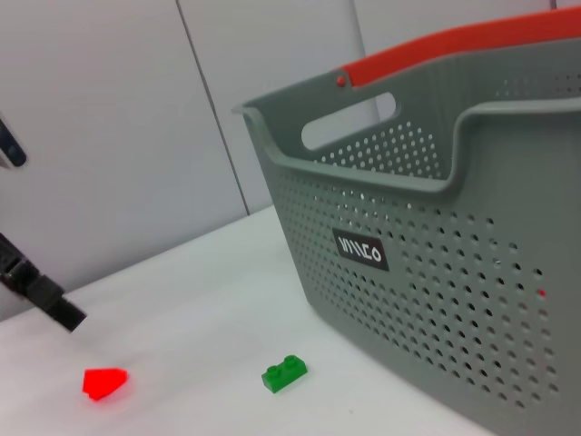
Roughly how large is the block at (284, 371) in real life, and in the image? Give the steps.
True size ≈ 3.4 cm
Edge pixels: (264, 384), (302, 361)
Size in the image = sqrt((302 - 264)^2 + (384 - 361)^2) = 44 px
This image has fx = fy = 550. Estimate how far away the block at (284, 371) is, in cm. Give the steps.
Distance = focal length * true size / size in the image = 550 * 3.4 / 44 = 42.5 cm
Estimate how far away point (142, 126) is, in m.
0.740
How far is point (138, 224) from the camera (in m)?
0.769
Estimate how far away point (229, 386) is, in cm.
43.5
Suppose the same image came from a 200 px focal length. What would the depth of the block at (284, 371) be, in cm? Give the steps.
Distance = focal length * true size / size in the image = 200 * 3.4 / 44 = 15.5 cm
